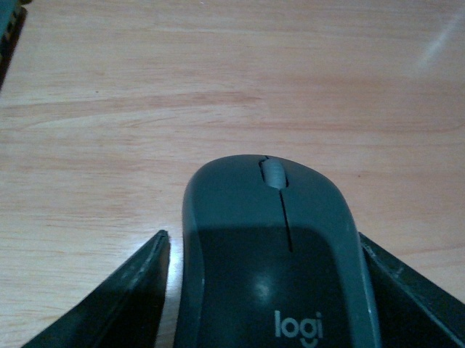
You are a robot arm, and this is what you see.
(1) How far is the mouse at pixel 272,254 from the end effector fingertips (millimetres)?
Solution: approximately 21mm
